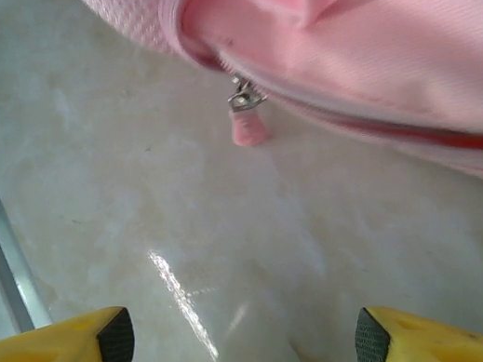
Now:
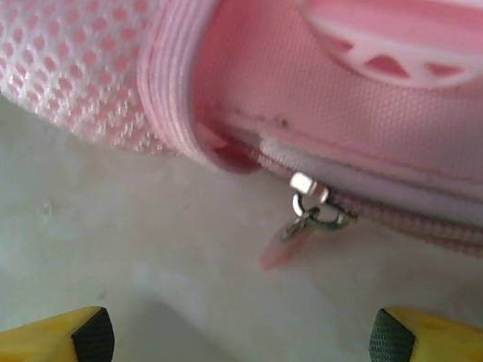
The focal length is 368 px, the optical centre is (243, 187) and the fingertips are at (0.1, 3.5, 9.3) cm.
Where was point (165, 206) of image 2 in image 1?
[193, 99]
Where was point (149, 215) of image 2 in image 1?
[183, 104]
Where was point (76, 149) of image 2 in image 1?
[145, 58]
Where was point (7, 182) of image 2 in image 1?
[103, 76]
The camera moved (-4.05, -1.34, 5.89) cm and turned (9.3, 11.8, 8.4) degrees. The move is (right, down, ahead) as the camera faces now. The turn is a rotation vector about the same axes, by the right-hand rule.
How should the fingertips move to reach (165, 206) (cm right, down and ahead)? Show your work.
In image 1: (193, 99)
Lens distortion: small
Without the rotation = (193, 99) rotated by (-9.3, -11.8, -8.4) degrees = (106, 171)
Parallax in x = 106 - 165 = -59 px
Pixels from centre = 106 - 243 = -137 px
Depth = (focal length · move right - pixels from centre · move ahead) / parallax = (368 · (-4.05) - (-137) · 5.89) / (-59) = (-1490.4 - (-806.93)) / (-59) = -683.47 / (-59) = 11.6 cm
Right of the camera = (x - centre x) · depth / focal length = (165 - 243) · 11.6 / 368 = -2.5 cm
Down from the camera = (y - centre y) · depth / focal length = (206 - 187) · 11.6 / 368 = 0.6 cm
From the fingertips = (right, down, depth) - fingertips = (-2.5, 0.6, 11.6) - (0.1, 3.5, 9.3) = (-2.6, -2.9, 2.3) cm
Would the fingertips close on that exact spot? no
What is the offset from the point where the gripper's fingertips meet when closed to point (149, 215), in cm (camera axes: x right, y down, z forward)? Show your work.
In image 1: (183, 104)
Lens distortion: small
Without the rotation = (183, 104) rotated by (-9.3, -11.8, -8.4) degrees = (96, 178)
Parallax in x = 96 - 149 = -53 px
Pixels from centre = 96 - 243 = -147 px
Depth = (focal length · move right - pixels from centre · move ahead) / parallax = (368 · (-4.05) - (-147) · 5.89) / (-53) = (-1490.4 - (-865.83)) / (-53) = -624.57 / (-53) = 11.8 cm
Right of the camera = (x - centre x) · depth / focal length = (149 - 243) · 11.8 / 368 = -3.0 cm
Down from the camera = (y - centre y) · depth / focal length = (215 - 187) · 11.8 / 368 = 0.9 cm
From the fingertips = (right, down, depth) - fingertips = (-3.0, 0.9, 11.8) - (0.1, 3.5, 9.3) = (-3.1, -2.6, 2.5) cm
Would the fingertips close on that exact spot? no
